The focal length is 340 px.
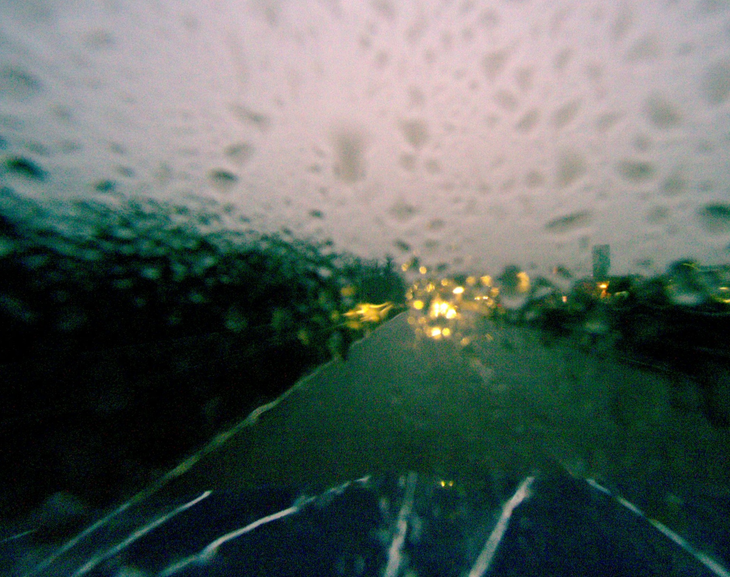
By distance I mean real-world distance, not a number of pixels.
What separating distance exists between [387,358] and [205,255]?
4881cm

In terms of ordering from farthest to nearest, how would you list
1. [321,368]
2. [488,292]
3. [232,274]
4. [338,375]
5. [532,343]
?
[232,274]
[488,292]
[532,343]
[321,368]
[338,375]

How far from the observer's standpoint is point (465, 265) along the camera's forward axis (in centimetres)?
328

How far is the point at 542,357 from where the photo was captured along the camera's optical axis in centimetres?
902

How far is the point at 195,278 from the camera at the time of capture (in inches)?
2017

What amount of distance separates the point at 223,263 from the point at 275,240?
10.3 meters

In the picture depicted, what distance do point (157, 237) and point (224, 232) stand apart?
39.8ft

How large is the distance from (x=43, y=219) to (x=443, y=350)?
81.1 meters

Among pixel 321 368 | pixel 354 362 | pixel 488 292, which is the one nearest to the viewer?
pixel 321 368

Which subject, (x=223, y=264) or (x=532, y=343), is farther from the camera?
(x=223, y=264)

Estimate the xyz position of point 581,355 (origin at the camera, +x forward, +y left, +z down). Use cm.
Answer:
(930, -641, 197)

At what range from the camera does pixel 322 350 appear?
13.3 metres

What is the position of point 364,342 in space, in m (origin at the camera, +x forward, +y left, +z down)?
(14.50, -0.07, 2.31)

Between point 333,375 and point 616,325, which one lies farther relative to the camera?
point 616,325

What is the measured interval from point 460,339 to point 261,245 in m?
46.9

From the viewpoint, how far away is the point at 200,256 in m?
53.4

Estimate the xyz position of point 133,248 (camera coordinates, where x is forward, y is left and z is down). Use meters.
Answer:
(56.72, 33.31, -5.66)

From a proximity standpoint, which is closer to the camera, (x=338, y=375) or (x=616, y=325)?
(x=338, y=375)

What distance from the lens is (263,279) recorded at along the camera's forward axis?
200ft

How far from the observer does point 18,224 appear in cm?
6137

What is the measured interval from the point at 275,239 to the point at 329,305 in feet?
56.3

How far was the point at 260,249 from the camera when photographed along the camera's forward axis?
56381 mm

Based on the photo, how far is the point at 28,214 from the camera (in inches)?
2607
